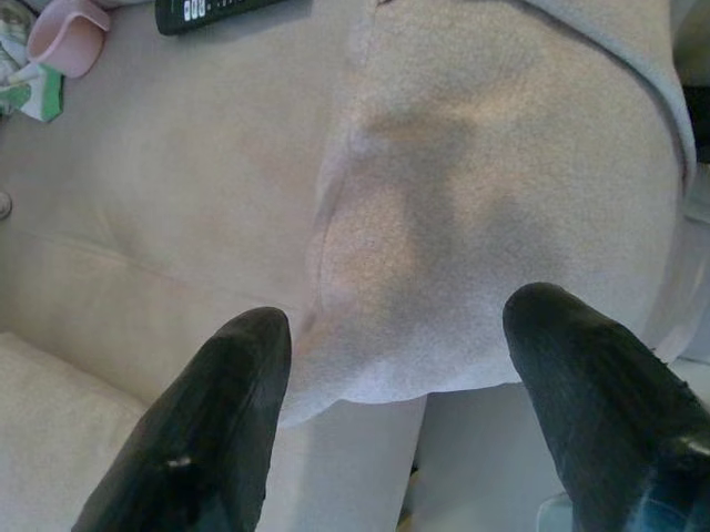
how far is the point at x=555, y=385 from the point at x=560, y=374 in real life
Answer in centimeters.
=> 0.4
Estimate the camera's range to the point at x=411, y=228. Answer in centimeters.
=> 13.7
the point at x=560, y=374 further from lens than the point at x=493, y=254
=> nope
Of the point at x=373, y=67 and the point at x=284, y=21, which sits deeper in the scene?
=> point at x=284, y=21
